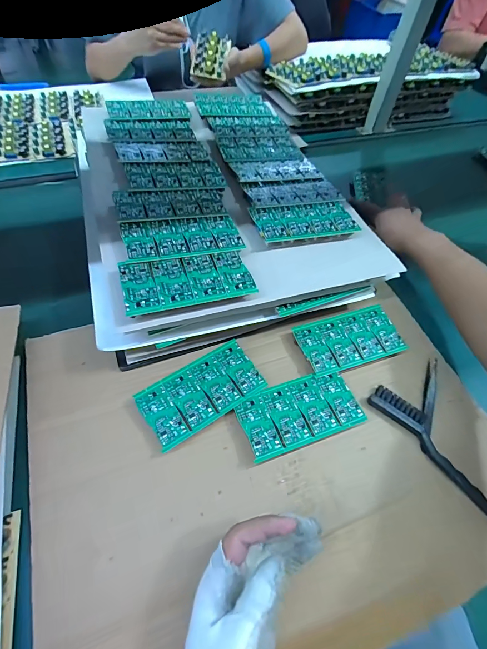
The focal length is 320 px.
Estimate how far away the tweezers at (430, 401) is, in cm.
39.1
